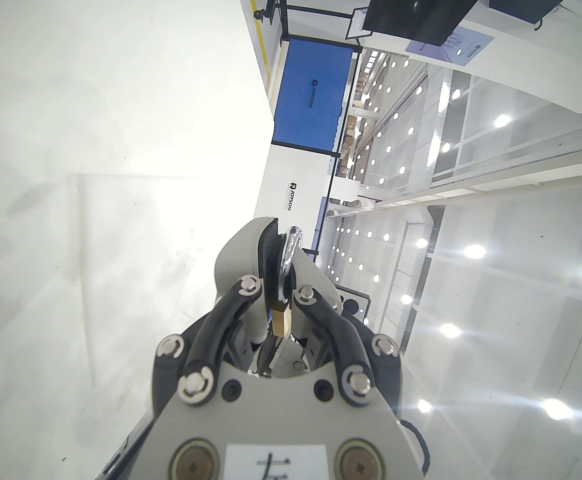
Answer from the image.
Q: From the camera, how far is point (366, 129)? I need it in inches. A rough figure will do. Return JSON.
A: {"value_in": 306}
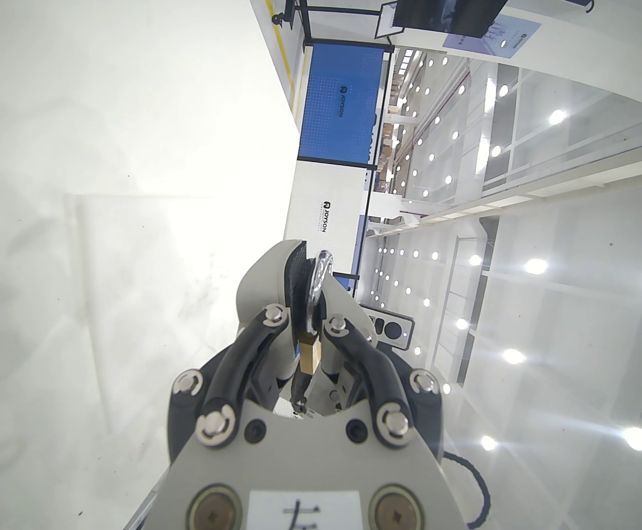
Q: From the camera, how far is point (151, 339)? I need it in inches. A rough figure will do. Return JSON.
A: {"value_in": 9}
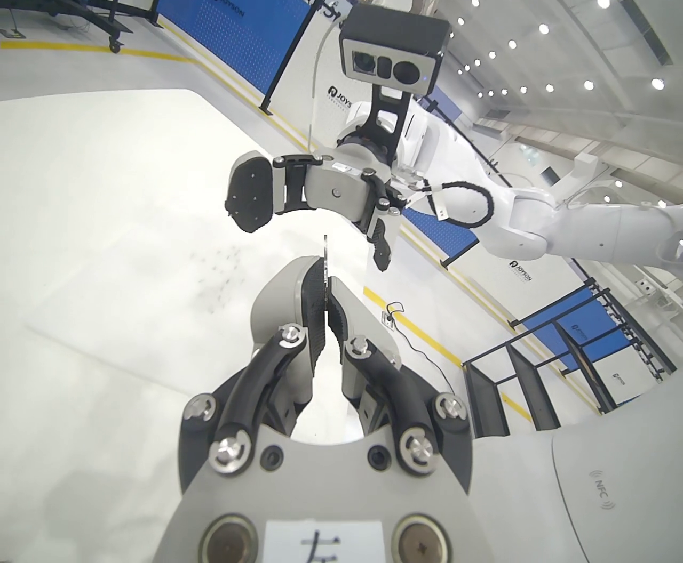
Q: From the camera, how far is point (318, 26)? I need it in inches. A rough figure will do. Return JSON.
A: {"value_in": 90}
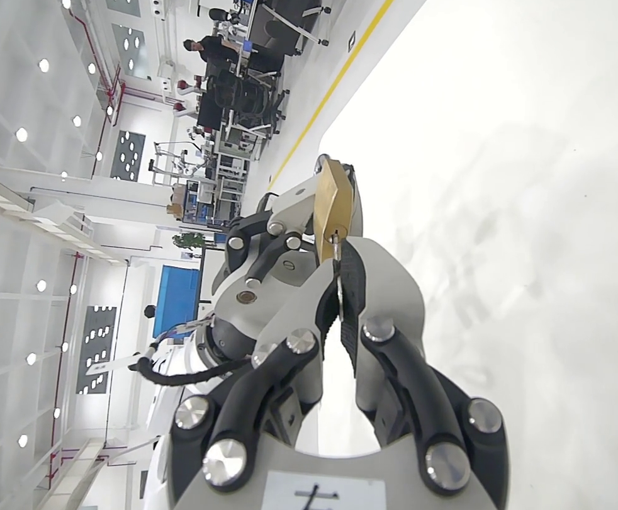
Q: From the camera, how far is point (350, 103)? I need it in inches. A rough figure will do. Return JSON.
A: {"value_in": 19}
